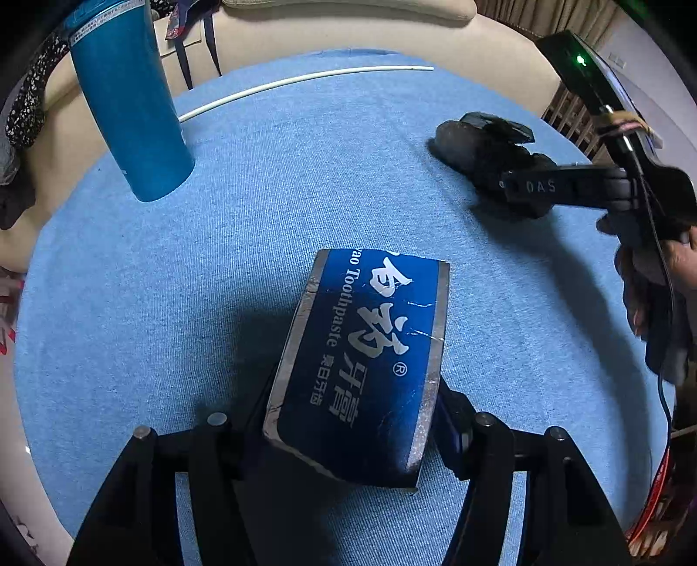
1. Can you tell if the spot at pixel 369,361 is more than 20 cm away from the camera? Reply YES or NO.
NO.
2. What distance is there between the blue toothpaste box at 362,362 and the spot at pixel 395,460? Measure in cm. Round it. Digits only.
3
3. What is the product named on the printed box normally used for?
Cleaning teeth
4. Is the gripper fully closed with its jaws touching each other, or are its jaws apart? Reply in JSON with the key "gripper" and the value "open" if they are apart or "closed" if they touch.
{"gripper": "open"}
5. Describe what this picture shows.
A black gripper is at a box with Chinese lettering over a rounded surface covered in blue cloth, with a blue cylinder, a thin pale stick and a hand holding a black device also in view.
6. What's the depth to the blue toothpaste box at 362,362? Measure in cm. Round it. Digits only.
9
